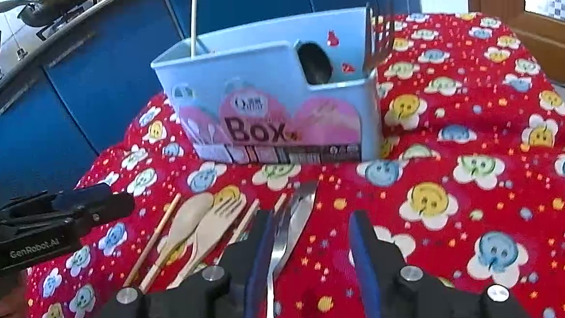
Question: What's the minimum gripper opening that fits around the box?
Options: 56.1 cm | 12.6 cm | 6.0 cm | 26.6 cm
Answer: 12.6 cm

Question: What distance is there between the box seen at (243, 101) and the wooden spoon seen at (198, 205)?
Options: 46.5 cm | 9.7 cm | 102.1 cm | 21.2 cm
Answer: 9.7 cm

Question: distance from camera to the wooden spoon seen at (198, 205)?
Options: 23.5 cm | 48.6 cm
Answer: 23.5 cm

